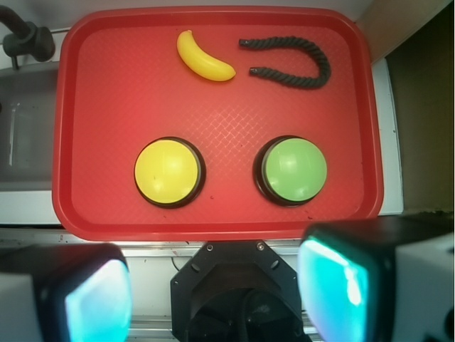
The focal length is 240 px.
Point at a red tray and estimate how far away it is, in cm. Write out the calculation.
Location: (213, 220)
Edge pixels: (56, 124), (377, 122)
Apparent size = √((377 − 56)² + (124 − 122)²) = 321 px
True size ≈ 42.5 cm
Distance = focal length × true size ÷ apparent size = 240 × 42.5 ÷ 321 = 31.8 cm
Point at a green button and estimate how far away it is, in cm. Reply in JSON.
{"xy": [291, 171], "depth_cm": 26.8}
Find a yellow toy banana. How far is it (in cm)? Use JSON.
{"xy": [205, 63], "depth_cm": 29.5}
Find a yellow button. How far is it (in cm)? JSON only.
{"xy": [170, 172], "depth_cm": 26.9}
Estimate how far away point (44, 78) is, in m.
0.34
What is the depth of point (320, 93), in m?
0.31
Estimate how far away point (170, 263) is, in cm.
31.0
